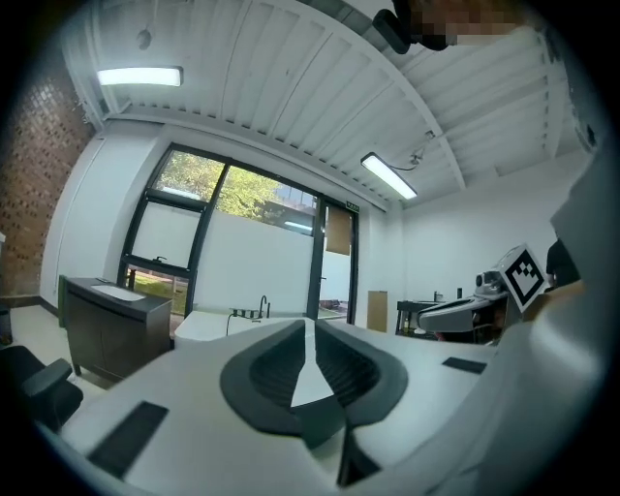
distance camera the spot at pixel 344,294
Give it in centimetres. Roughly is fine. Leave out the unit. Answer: 365
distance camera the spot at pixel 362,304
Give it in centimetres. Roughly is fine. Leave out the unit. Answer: 359
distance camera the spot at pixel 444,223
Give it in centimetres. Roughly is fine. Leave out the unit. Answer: 324
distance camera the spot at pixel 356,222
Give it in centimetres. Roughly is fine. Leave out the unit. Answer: 428
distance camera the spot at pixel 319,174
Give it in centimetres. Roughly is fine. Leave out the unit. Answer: 322
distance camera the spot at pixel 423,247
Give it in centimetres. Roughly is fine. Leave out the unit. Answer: 360
